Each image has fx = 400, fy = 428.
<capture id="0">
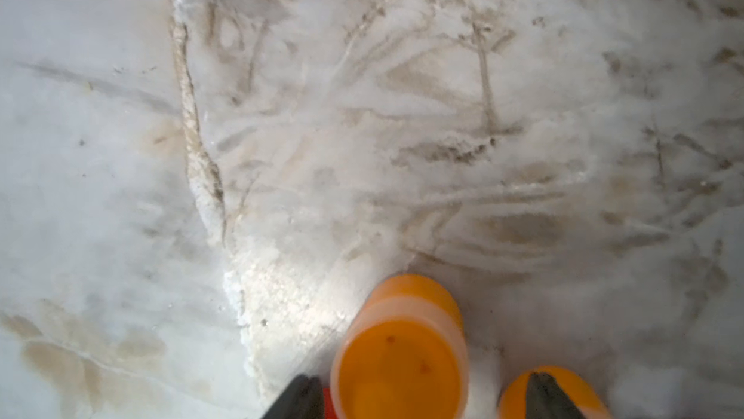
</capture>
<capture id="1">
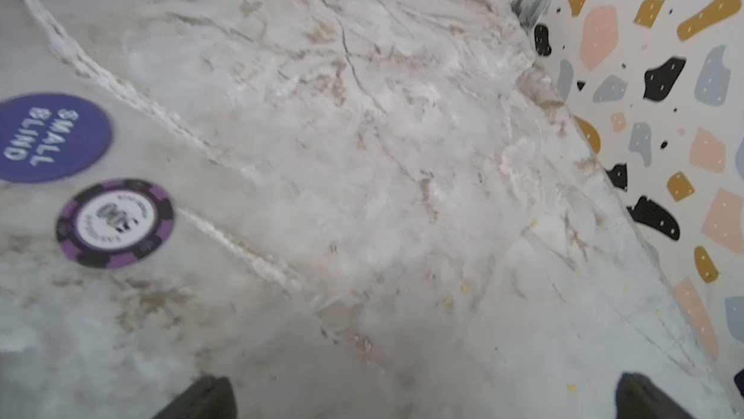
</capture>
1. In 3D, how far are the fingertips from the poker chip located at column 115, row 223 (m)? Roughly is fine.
About 0.15 meters
